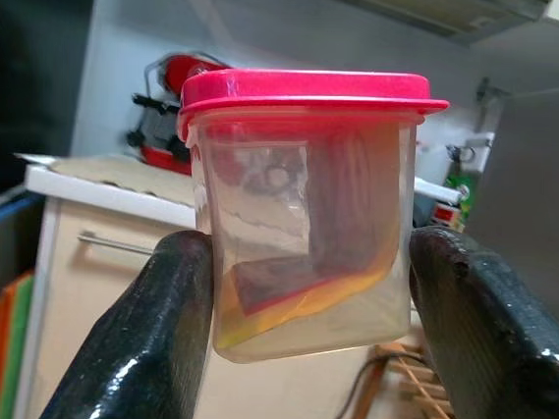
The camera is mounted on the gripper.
Give me the depth of the surface at 528,293. About 6.6 cm.
Give me the direct distance from the pink lid seen at 306,86 to the surface at 528,293. I get 5.8 cm.
Give the depth of the pink lid seen at 306,86 relative to the camera. About 8.6 cm.
camera to the surface at 381,107 distance pls Roughly 8.9 cm from the viewpoint.
What's the distance to the surface at 208,109 from the camera position? 8.4 cm, roughly.
Tell me how far into the scene the surface at 494,10 sits, measured from the camera. The depth is 86.6 cm.
